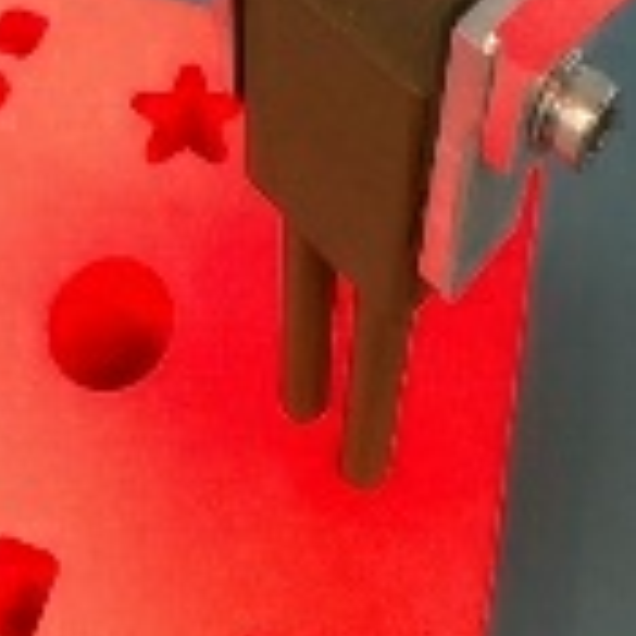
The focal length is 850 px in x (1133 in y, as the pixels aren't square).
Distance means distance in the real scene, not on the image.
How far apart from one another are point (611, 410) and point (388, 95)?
200mm

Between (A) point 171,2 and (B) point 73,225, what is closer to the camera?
(B) point 73,225

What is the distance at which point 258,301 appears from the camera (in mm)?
244

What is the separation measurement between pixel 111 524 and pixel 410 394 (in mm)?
82

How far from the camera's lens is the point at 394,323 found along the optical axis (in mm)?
151

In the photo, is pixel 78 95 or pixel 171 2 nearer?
pixel 78 95

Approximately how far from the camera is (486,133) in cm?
11.1

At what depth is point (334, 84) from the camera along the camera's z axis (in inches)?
5.01

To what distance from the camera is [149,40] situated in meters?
0.293

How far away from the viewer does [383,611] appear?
20.4 centimetres

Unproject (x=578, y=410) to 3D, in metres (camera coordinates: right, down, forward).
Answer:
(0.089, 0.024, 0.292)

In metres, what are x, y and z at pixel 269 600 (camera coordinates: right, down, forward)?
(-0.012, 0.051, 0.203)

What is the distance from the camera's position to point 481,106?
0.109 meters

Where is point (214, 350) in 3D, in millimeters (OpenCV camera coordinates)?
(-29, 7, 236)

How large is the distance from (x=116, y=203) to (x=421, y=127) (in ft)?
0.521

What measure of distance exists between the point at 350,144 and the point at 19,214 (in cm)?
15.8

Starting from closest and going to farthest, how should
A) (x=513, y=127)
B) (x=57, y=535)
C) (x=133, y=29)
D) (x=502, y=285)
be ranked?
1. (x=513, y=127)
2. (x=57, y=535)
3. (x=502, y=285)
4. (x=133, y=29)

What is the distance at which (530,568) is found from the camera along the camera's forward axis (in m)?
0.264

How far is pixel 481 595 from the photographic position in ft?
0.679

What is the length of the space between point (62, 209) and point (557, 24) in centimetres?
18.7

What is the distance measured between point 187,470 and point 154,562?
2.0cm

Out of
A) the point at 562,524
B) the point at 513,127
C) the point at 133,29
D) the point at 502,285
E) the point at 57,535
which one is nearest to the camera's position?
the point at 513,127

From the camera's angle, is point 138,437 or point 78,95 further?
point 78,95
